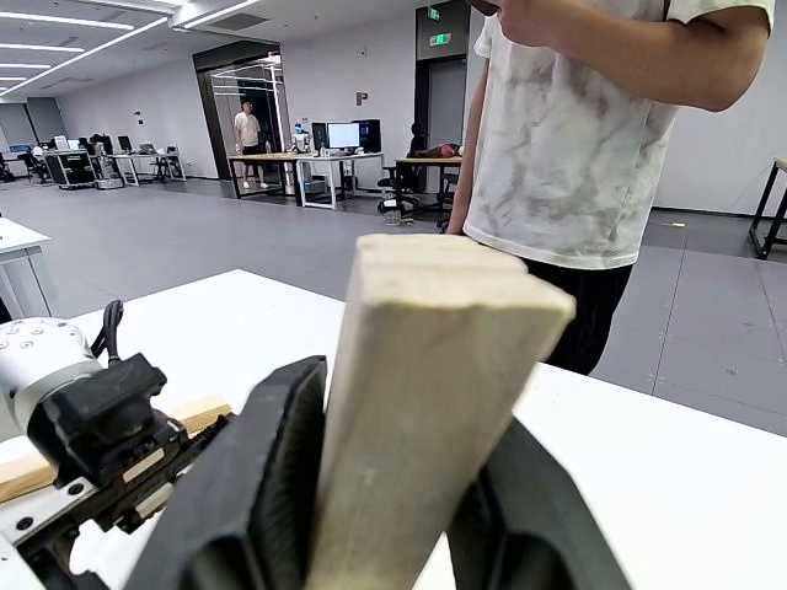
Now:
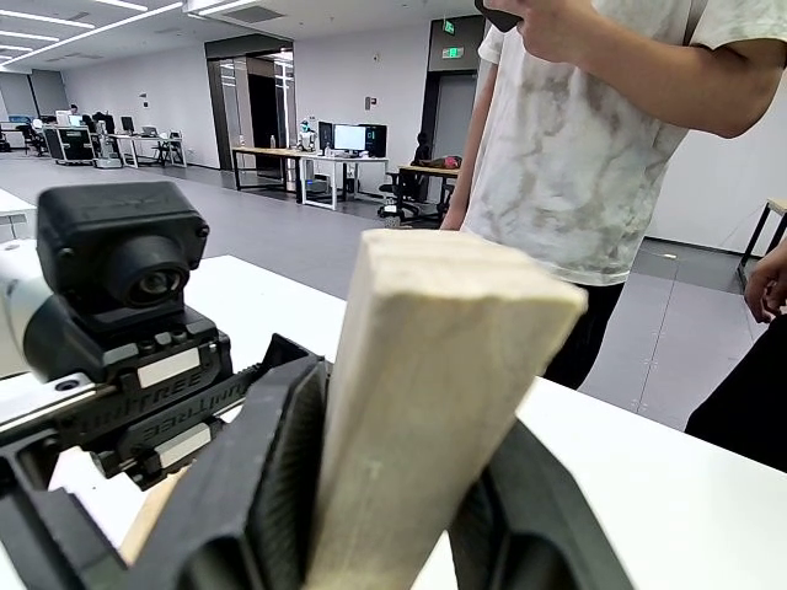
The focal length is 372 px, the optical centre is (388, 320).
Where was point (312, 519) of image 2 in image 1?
on the gripper
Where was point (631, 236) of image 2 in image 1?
[630, 217]
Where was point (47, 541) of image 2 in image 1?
moved
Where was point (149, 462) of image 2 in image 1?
moved
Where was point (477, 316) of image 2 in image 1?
moved
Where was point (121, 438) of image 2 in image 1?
moved
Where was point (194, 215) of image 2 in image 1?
moved
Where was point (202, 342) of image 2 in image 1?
moved
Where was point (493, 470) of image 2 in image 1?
on the gripper
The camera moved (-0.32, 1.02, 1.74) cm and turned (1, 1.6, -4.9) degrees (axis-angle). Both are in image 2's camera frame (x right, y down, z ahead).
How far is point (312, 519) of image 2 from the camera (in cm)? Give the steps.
Match in image 1: it moves with the camera, so can't triangulate
Estimated depth ≈ 6.8 cm
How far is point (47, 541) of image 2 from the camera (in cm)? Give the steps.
Match in image 1: it moved, so can't triangulate
Estimated depth ≈ 8.6 cm
